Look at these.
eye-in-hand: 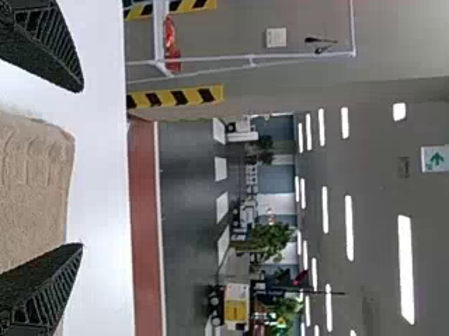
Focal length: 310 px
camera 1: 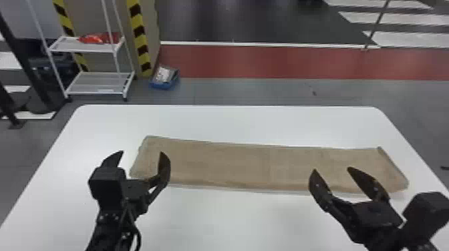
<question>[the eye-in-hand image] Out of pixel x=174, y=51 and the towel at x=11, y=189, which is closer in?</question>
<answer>towel at x=11, y=189</answer>
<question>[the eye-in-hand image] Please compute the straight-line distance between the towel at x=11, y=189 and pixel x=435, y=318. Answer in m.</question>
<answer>4.0</answer>
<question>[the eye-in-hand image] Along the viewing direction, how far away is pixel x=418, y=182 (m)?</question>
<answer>3.4</answer>
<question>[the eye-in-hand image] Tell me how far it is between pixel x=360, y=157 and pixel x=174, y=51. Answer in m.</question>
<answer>4.5</answer>
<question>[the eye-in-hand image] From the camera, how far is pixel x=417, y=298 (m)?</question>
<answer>3.5</answer>
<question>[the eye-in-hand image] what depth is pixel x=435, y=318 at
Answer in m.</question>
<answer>3.2</answer>
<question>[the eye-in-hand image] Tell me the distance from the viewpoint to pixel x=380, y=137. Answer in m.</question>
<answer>4.5</answer>
